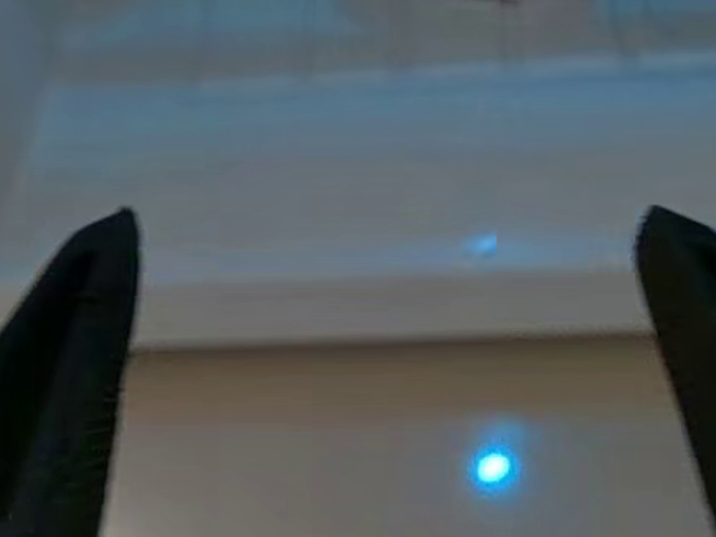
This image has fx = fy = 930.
Please verify whether the lens is less than 40 centimetres from the surface at (299,386).
yes

In the actual world, the surface at (171,394) is how far from the surface at (565,428), in cm? Round it.
11 centimetres

Let me know the depth of the surface at (124,2). Answer in cm. Round it.
29 centimetres

Report the depth value at the surface at (417,448). Answer in cm. Round it.
26 centimetres

